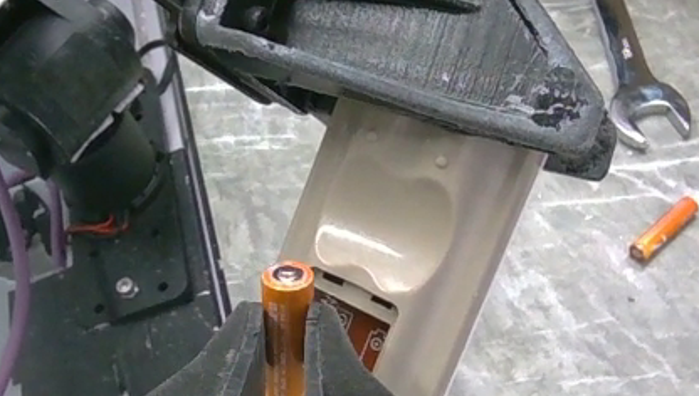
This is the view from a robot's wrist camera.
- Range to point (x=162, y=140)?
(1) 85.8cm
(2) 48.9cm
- 2
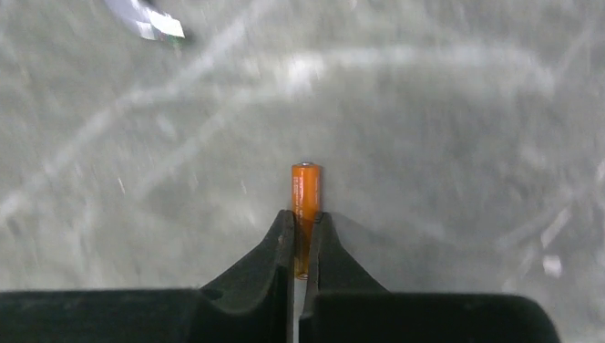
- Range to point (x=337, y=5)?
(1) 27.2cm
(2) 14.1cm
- 2
